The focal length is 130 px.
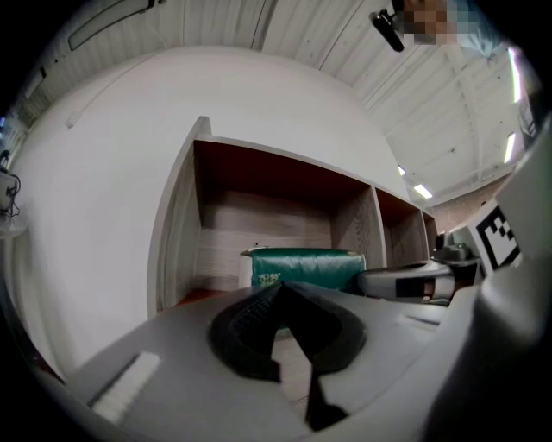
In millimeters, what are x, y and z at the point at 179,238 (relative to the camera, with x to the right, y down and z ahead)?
(-121, 23, 139)

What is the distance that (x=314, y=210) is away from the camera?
31.9 cm

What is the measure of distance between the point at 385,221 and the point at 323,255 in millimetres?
438

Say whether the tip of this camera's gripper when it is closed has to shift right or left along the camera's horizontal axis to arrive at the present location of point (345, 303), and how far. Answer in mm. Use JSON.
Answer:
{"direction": "right", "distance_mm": 28}

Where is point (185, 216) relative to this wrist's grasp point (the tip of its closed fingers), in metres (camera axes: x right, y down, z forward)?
(-0.128, -0.058, 0.040)

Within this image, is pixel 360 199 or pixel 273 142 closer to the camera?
pixel 360 199

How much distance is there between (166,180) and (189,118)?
0.223m

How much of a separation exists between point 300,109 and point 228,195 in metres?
0.489

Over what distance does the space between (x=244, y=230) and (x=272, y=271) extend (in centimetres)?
14.8

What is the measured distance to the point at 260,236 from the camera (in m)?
0.261

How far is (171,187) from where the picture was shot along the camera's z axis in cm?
11.1

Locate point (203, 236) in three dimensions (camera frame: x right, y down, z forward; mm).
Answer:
(-140, 32, 226)

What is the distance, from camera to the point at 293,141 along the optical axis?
0.366 metres

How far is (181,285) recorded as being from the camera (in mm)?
140

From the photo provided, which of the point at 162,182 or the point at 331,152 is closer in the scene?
the point at 162,182

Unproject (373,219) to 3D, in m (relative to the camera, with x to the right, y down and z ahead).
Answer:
(0.173, -0.001, 0.204)

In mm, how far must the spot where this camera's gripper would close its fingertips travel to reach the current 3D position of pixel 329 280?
55

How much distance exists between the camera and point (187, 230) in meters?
0.163

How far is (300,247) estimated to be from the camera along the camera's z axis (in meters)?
0.282

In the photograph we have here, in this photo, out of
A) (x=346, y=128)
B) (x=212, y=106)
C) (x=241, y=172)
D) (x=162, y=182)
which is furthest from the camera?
(x=346, y=128)

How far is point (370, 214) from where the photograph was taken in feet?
0.691

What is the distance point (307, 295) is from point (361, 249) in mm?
203

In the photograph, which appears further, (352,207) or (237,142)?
(352,207)

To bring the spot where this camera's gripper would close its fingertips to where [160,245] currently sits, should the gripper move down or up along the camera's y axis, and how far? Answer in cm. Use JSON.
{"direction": "up", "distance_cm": 2.9}

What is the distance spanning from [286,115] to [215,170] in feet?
1.269

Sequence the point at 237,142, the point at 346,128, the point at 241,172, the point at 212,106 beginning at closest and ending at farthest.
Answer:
the point at 237,142 < the point at 241,172 < the point at 212,106 < the point at 346,128

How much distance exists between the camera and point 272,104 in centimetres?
39.5
